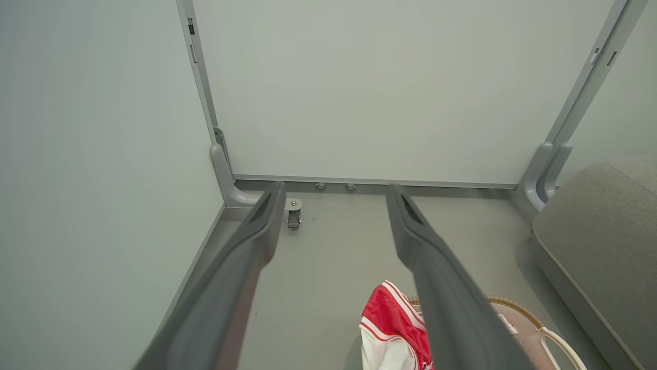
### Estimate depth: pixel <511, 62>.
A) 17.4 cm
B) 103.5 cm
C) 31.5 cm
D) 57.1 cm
D) 57.1 cm

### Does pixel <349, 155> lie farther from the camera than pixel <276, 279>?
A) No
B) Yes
B) Yes

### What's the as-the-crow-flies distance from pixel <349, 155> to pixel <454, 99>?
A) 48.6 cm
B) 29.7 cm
B) 29.7 cm

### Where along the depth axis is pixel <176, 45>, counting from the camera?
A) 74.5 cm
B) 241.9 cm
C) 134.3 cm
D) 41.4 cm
D) 41.4 cm

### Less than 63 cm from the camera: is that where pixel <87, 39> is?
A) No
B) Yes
B) Yes

